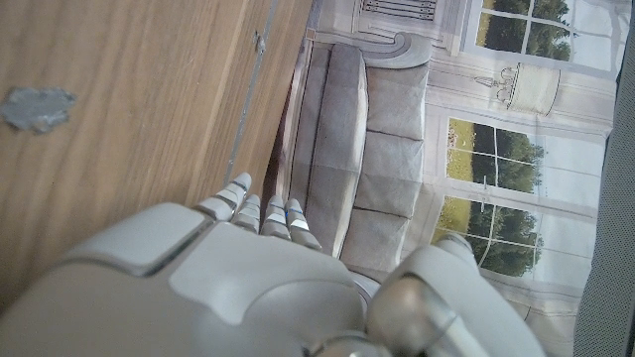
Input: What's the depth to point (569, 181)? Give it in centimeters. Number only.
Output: 55.3
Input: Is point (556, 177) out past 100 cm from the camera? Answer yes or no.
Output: no
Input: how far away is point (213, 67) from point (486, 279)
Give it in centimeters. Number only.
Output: 70.7
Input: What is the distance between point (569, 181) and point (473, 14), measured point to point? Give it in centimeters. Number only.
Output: 46.1
